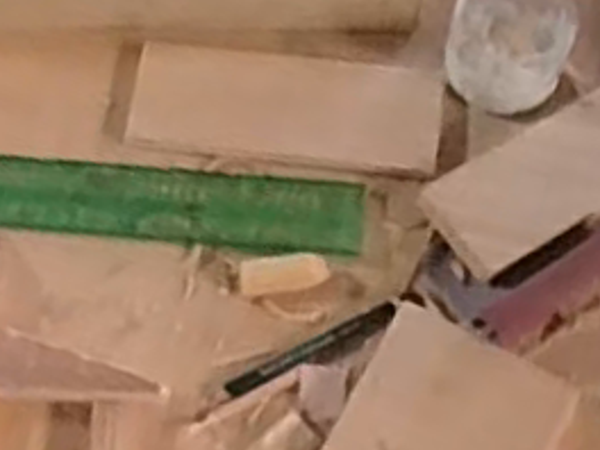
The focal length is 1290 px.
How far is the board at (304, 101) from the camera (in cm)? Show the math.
Opposite edges: (130, 97), (442, 127)
Actual size ~ 17.4 cm
Apparent size = sqrt((442 - 130)**2 + (127 - 97)**2) = 313 px
Distance = focal length * actual size / apparent size = 1290 * 17.4 / 313 = 71.7 cm
